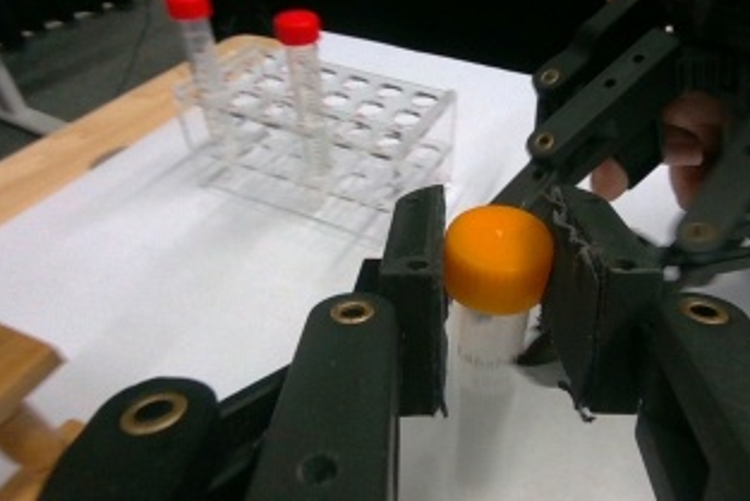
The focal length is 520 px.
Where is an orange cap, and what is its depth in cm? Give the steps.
Position in the image: (497, 255)
Opposite edges: (498, 204), (498, 312)
Apparent size = 312 − 204 = 108 px
Physical size ≈ 2.2 cm
Distance = focal length × physical size / apparent size = 520 × 2.2 / 108 = 10.6 cm
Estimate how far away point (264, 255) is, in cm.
31.0
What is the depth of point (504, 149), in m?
0.41
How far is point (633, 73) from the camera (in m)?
0.14
